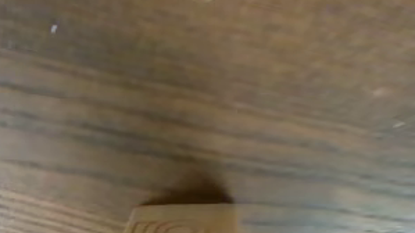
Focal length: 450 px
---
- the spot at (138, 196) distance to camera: 0.13m.
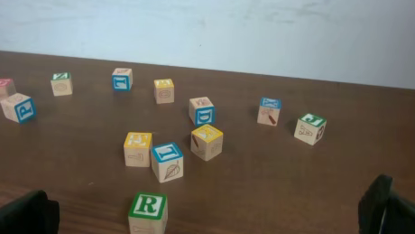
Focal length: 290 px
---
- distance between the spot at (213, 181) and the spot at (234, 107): 0.18m.
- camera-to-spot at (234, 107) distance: 0.50m.
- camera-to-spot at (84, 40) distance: 0.62m.
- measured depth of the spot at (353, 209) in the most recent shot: 0.33m.
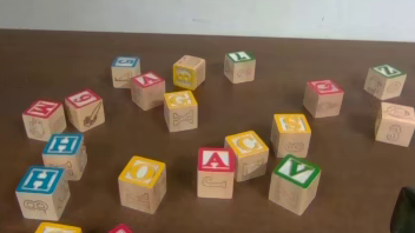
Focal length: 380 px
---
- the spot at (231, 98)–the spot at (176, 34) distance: 0.21m.
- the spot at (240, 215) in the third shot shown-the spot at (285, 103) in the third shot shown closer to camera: The spot at (240, 215) in the third shot shown.
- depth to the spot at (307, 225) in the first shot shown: 0.13m.
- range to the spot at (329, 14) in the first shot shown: 0.12m.
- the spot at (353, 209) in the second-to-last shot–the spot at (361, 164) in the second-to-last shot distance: 0.09m.
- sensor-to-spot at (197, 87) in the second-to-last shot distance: 0.55m.
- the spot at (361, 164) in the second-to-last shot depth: 0.39m.
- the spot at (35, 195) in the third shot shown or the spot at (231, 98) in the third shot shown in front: The spot at (35, 195) in the third shot shown.
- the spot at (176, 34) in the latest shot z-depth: 0.62m.
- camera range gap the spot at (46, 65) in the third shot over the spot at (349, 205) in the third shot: 0.19m.
